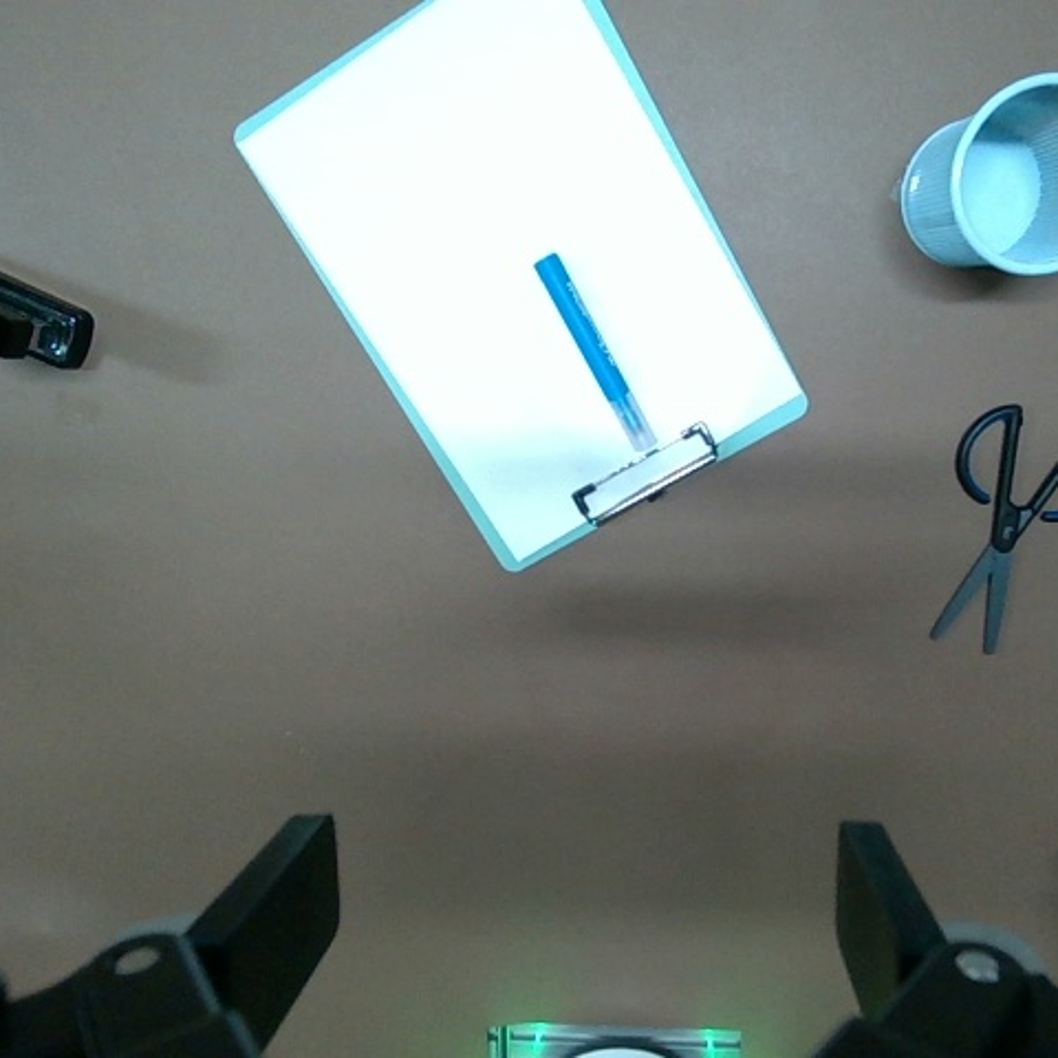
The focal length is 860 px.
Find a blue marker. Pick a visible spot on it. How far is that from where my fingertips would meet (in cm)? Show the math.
Where the fingertips would meet: at (595, 843), depth ≈ 16.4 cm
Blue marker: at (549, 270), depth ≈ 49.9 cm
Forward = object depth - fingertip depth = 49.9 - 16.4 = 33.5 cm
Right of the fingertips ≈ -4.9 cm
Down from the fingertips ≈ -21.4 cm
Straight-line distance = √(forward² + right² + down²) = √(33.5² + (-4.9)² + (-21.4)²) = 40.1 cm
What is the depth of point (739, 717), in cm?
58.5
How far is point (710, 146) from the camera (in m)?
0.491
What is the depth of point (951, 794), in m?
0.597
